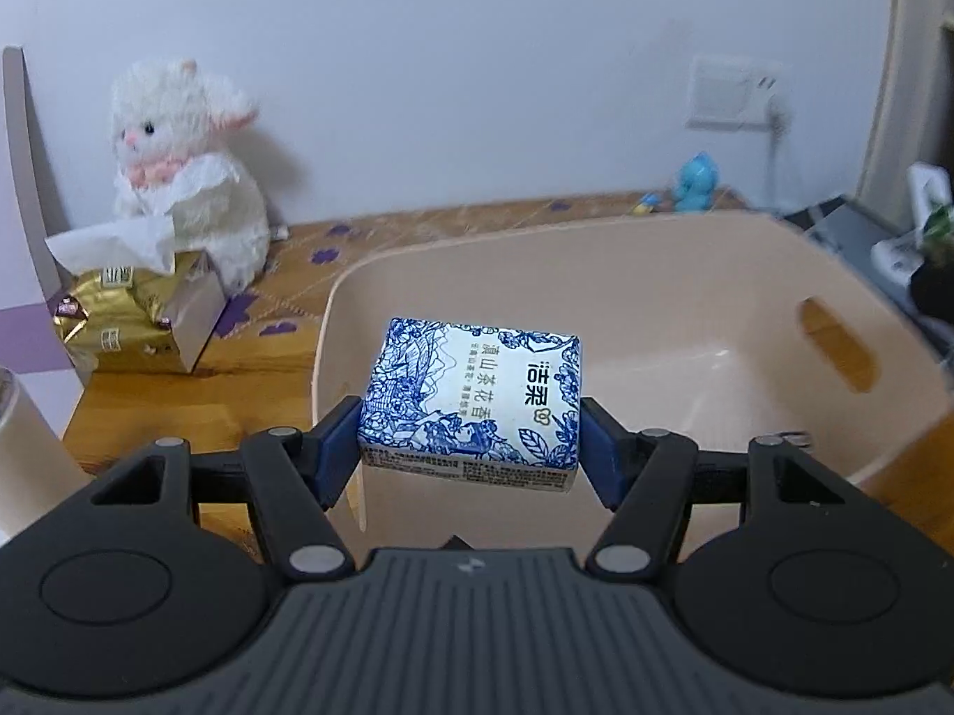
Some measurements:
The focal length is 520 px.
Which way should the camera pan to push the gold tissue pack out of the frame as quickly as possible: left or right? right
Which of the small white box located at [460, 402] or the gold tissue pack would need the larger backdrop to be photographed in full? the gold tissue pack
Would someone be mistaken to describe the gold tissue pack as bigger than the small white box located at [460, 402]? no
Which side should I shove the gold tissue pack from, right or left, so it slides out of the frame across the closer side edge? right
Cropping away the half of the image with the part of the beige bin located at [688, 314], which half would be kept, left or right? left
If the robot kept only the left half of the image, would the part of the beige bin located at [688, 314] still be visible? no
